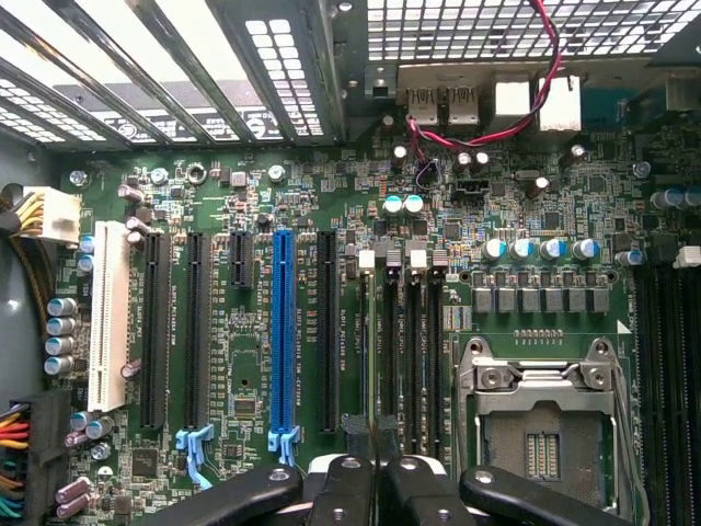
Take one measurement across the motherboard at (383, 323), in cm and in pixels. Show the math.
Real size ≈ 26.9 cm
Endpoints: (70, 326), (639, 322)
Size in the image = √((639 − 70)² + (326 − 322)²) = 569 px
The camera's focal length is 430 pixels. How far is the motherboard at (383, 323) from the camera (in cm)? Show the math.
Distance = focal length × real size / size in the image = 430 × 26.9 / 569 = 20.3 cm
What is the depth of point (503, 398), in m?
0.19
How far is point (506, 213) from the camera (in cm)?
20.2
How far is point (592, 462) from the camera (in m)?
0.19
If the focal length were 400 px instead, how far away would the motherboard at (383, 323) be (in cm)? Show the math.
Distance = focal length × real size / size in the image = 400 × 26.9 / 569 = 18.9 cm
